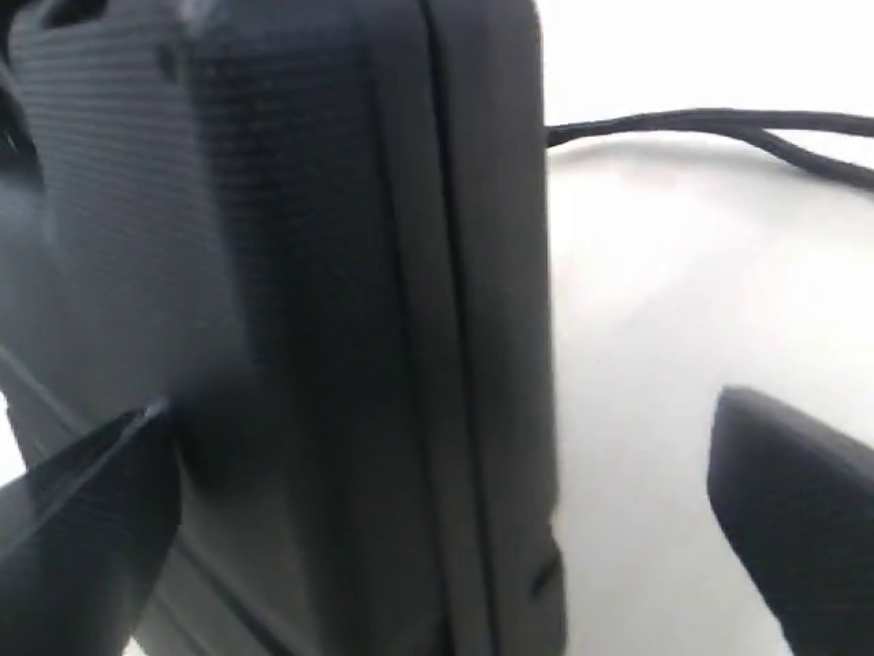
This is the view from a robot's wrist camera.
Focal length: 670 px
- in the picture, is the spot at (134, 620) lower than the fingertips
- Yes.
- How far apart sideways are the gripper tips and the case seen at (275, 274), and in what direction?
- Left 22 millimetres.
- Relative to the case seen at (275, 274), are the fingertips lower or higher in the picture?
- Lower.
